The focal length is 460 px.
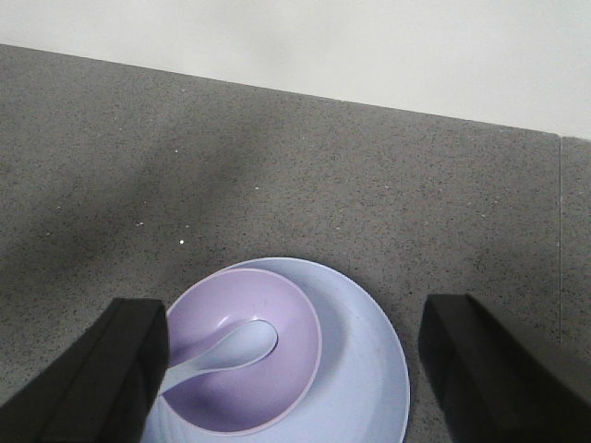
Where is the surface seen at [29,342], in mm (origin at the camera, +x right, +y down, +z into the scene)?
(-254, 126, 437)

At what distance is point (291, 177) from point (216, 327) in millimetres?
209

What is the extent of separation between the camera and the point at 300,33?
1.889 ft

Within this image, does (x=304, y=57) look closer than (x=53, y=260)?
No

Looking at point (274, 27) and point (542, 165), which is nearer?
point (542, 165)

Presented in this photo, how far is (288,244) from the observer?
48.8 centimetres

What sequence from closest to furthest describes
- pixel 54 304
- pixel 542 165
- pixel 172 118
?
pixel 54 304 → pixel 542 165 → pixel 172 118

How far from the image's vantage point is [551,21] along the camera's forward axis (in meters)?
0.468

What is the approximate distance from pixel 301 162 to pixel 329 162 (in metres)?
0.034

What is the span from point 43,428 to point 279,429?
334 mm

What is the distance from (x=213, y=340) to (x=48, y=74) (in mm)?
554

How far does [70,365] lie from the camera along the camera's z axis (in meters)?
0.083

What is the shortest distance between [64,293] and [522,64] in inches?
21.53

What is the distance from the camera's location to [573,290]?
43.6 cm

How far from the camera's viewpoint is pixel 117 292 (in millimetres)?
465

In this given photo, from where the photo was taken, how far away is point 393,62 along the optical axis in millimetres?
561

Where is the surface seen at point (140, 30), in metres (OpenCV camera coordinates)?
(-0.226, -0.260, 0.663)

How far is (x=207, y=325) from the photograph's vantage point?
16.17 inches

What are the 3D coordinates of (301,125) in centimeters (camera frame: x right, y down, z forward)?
(0.6, -11.3, 60.7)

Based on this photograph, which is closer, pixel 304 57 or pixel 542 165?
pixel 542 165

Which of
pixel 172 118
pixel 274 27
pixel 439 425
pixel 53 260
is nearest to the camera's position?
pixel 439 425

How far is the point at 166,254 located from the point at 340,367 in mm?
219

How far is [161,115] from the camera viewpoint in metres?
0.640
